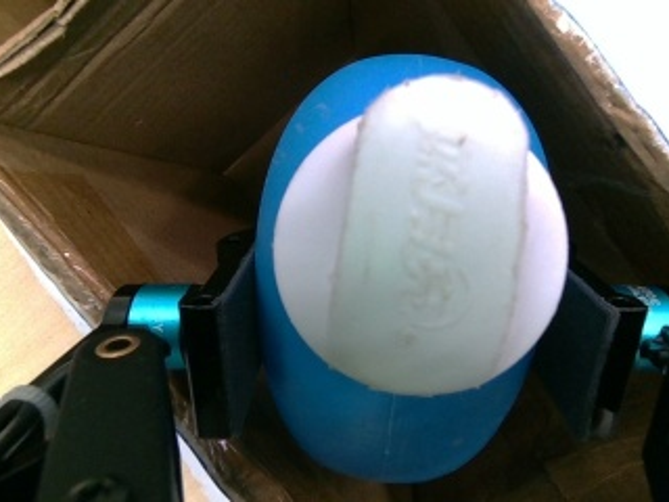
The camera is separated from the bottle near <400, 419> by 3.3 in.
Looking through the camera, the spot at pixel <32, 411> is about 2.6 in away.
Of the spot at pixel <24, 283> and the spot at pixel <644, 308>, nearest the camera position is the spot at pixel <644, 308>.
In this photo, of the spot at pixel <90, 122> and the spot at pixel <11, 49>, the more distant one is the spot at pixel <90, 122>.
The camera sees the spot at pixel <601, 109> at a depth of 2.8 in.
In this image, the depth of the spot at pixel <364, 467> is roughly 3.4 in.
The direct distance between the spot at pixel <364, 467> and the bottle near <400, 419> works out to 0.5 in.
